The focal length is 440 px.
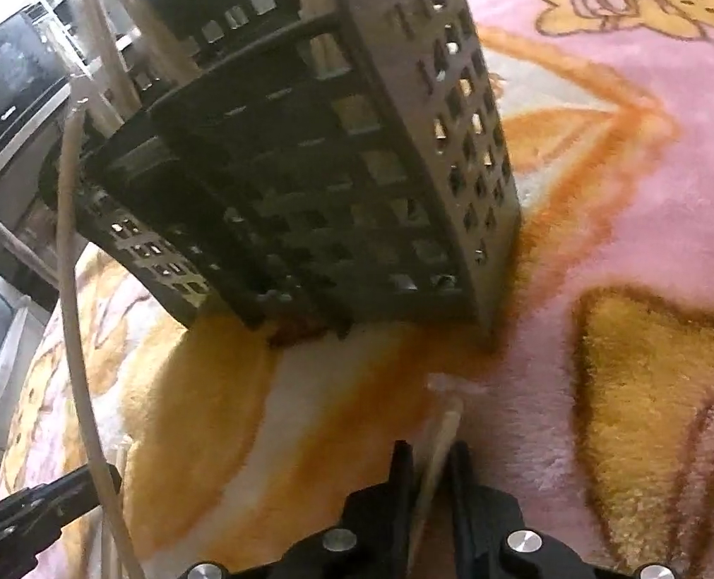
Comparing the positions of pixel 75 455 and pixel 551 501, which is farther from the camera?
pixel 75 455

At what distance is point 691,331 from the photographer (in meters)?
0.099

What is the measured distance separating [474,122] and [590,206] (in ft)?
0.198

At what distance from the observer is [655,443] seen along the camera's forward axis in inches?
3.49

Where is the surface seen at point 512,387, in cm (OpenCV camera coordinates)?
(4.6, 2.9, 12.0)

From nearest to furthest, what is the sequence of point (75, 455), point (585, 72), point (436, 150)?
1. point (436, 150)
2. point (585, 72)
3. point (75, 455)

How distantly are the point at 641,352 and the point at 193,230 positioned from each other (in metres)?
0.151

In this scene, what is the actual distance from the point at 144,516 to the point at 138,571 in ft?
0.107

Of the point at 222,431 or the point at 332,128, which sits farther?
the point at 222,431

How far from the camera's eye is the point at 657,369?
0.099m

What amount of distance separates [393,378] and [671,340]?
9.0 cm

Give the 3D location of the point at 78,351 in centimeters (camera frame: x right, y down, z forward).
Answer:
(-10.3, 1.8, 13.4)

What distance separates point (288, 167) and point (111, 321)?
0.256 meters

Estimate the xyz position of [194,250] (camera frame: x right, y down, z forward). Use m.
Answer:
(-0.063, -0.017, 0.160)

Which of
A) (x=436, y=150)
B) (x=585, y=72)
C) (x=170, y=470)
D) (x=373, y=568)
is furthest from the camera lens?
(x=585, y=72)

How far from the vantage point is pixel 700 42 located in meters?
0.178

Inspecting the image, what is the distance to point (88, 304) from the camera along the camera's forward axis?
0.341 m

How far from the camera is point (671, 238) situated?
119mm

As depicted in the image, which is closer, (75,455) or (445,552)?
(445,552)

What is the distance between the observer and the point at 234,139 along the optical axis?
99 millimetres

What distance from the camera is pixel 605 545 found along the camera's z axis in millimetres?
81

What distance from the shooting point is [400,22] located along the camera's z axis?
0.076 m
